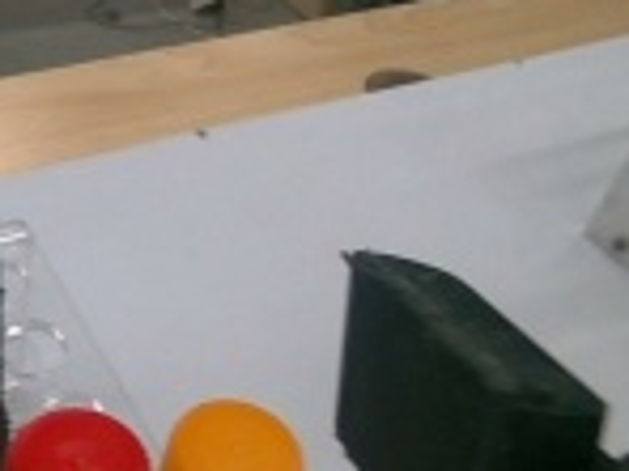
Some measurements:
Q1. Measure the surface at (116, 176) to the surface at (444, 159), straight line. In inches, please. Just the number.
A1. 6.0

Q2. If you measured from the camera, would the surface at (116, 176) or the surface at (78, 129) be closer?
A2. surface at (116, 176)

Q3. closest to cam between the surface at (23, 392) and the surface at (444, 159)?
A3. surface at (23, 392)

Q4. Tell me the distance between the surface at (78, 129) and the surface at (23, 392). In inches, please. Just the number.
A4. 10.2

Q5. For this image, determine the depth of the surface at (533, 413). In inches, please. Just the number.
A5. 3.1

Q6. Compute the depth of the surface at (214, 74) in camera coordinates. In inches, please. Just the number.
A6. 19.9

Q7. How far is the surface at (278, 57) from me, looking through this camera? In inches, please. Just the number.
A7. 20.9

